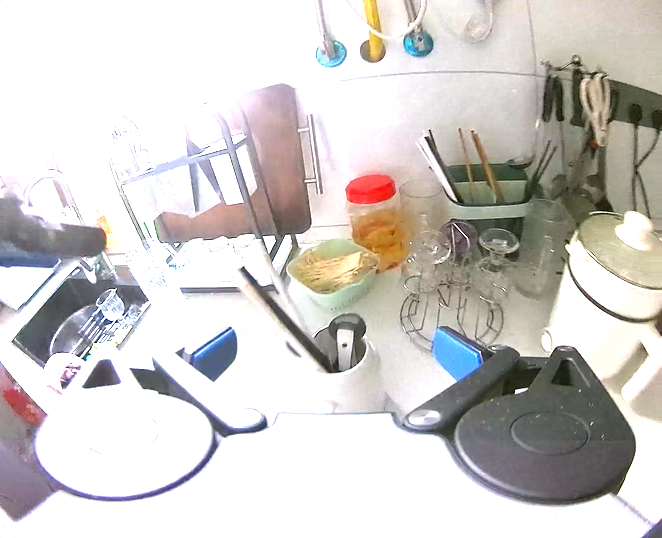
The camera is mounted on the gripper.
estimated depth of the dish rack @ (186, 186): 0.508 m
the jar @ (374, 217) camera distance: 0.549 m
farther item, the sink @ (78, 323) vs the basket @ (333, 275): The sink
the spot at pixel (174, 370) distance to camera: 0.071 m
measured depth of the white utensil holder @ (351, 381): 0.282 m
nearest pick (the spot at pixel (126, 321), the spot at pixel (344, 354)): The spot at pixel (344, 354)
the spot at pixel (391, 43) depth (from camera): 0.442 m
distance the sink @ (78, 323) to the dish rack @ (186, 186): 0.619 m
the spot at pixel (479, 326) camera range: 0.432 m
